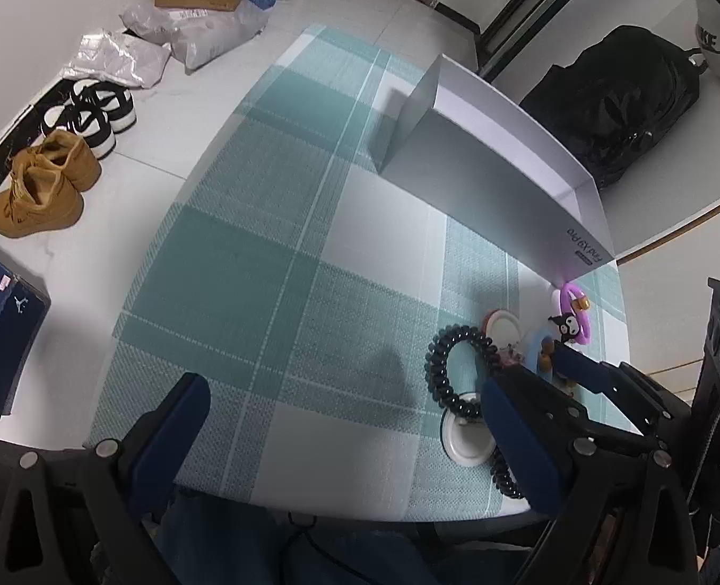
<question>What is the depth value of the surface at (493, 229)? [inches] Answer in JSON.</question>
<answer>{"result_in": 8.4}</answer>
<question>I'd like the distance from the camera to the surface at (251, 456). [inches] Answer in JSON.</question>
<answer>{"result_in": 4.6}</answer>
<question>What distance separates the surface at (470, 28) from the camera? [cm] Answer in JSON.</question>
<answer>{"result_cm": 166.6}</answer>
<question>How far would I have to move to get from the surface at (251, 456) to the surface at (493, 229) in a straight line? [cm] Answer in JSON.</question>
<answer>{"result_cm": 20.1}</answer>
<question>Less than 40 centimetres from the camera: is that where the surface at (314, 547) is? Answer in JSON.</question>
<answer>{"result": true}</answer>
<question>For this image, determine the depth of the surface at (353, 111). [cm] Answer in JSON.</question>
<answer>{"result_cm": 21.3}</answer>
